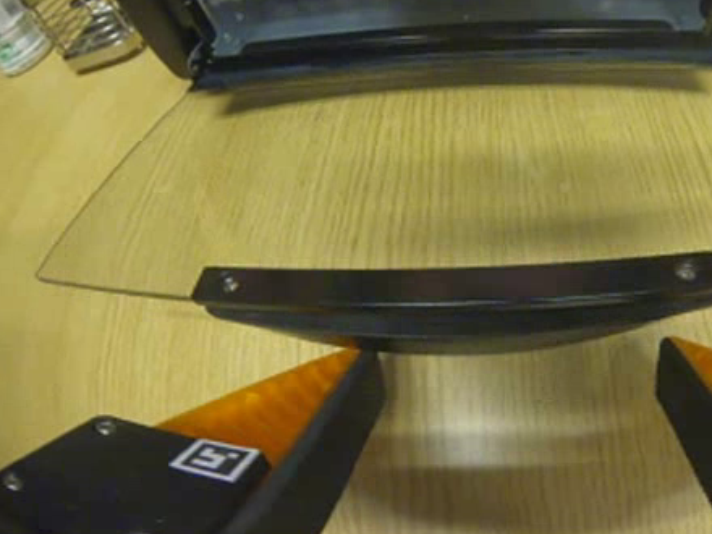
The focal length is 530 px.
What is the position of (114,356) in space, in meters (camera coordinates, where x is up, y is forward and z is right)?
(-0.054, 0.238, -0.121)

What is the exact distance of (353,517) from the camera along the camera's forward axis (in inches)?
7.21

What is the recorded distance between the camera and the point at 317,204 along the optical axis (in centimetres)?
24.8

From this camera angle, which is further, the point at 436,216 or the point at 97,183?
the point at 97,183

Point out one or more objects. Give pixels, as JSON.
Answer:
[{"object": "door handle", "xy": [460, 283]}]

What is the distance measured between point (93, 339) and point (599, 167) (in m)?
0.268

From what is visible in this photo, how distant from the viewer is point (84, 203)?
0.294 meters

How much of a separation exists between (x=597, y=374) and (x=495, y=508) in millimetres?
71

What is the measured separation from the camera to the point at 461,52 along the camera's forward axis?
244 mm

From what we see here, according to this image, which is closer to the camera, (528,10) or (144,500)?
(144,500)

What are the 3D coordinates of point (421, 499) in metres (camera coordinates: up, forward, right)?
(-0.100, 0.180, 0.017)

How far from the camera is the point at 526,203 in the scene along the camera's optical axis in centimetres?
22.0

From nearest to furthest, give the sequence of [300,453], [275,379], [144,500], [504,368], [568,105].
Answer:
[144,500] → [300,453] → [275,379] → [504,368] → [568,105]

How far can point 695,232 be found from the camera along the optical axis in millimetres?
193

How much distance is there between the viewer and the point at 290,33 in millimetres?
280

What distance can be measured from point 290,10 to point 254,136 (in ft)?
0.311

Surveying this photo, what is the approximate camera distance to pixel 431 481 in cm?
18.2

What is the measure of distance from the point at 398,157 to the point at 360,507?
0.586ft
